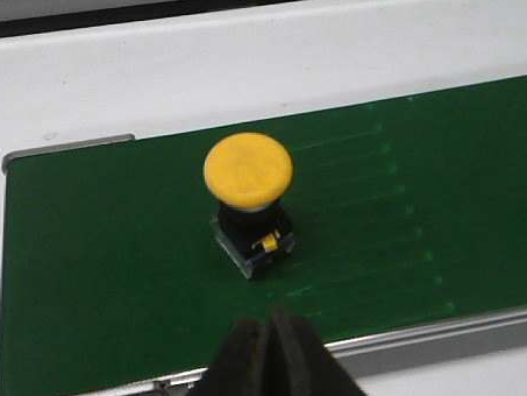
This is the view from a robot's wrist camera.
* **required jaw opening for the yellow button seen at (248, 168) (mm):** 38
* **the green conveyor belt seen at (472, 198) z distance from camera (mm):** 321
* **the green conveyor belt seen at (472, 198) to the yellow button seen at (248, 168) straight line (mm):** 145
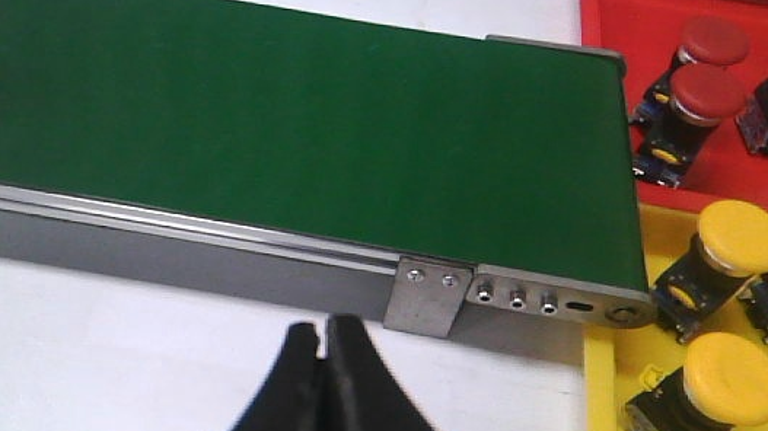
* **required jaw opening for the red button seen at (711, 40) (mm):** 35
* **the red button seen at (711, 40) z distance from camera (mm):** 402
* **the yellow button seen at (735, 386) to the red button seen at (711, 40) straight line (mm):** 209
